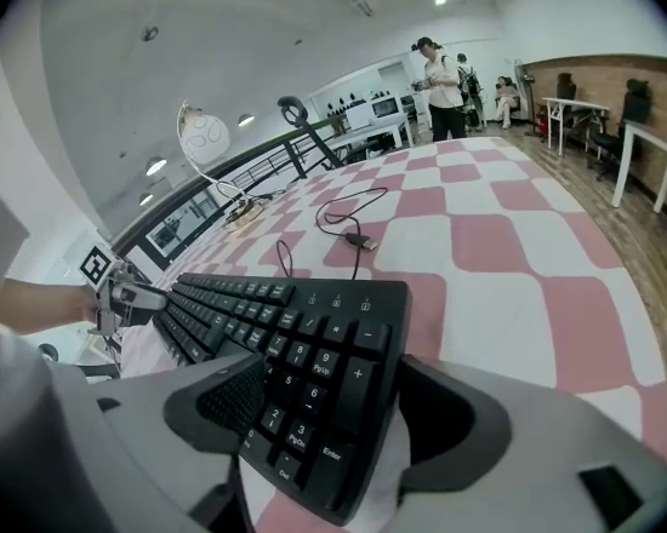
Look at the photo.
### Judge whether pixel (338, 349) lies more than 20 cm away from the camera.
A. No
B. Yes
A

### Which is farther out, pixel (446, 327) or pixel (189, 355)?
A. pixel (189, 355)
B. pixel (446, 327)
A

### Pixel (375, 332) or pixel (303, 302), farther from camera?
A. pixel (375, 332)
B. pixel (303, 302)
B

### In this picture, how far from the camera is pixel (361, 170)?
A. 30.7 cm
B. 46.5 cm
B

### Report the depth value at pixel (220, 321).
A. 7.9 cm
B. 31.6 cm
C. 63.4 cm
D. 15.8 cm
D

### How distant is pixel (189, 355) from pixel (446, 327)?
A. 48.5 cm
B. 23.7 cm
B

